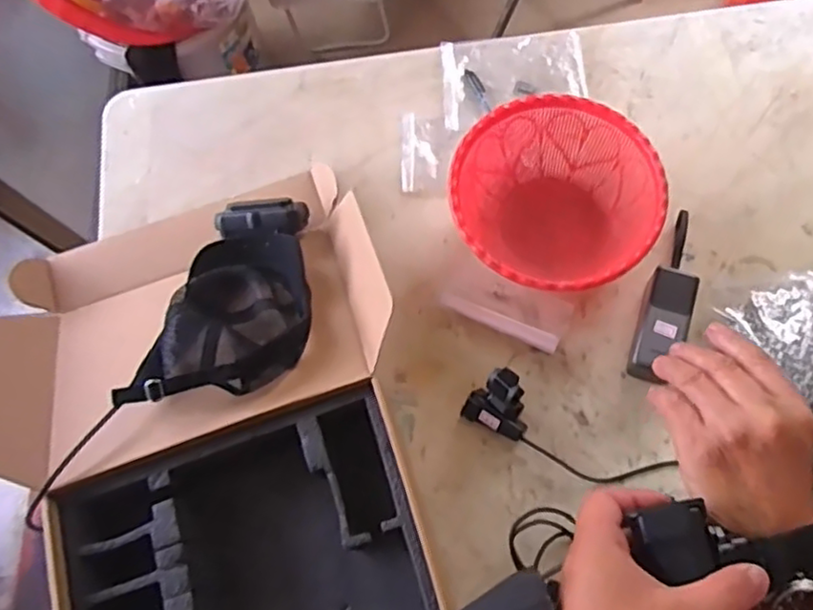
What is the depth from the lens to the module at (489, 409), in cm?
76.8
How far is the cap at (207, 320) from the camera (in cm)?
78.3
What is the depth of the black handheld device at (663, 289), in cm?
81.3
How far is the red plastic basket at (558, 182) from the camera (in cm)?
83.4
